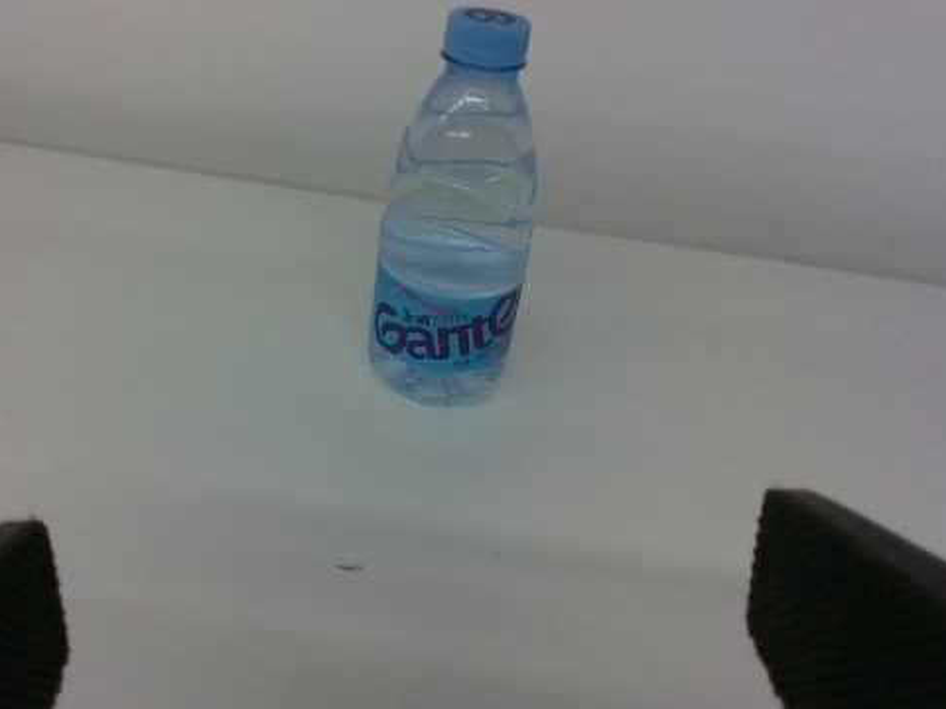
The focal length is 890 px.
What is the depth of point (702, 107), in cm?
57.0
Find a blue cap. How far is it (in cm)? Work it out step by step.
Pixel: (485, 32)
Edges: (445, 31), (527, 45)
Span in pixels = sqrt((527 - 445)**2 + (45 - 31)**2) = 83 px
Actual span ~ 2.9 cm
Depth = focal length * actual span / span in pixels = 890 * 2.9 / 83 = 31.1 cm
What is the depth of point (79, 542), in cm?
31.1
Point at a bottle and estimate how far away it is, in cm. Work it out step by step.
Pixel: (456, 229)
Edges: (388, 199), (531, 215)
Span in pixels = sqrt((531 - 388)**2 + (215 - 199)**2) = 144 px
Actual span ~ 5.7 cm
Depth = focal length * actual span / span in pixels = 890 * 5.7 / 144 = 35.2 cm
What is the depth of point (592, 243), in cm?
56.5
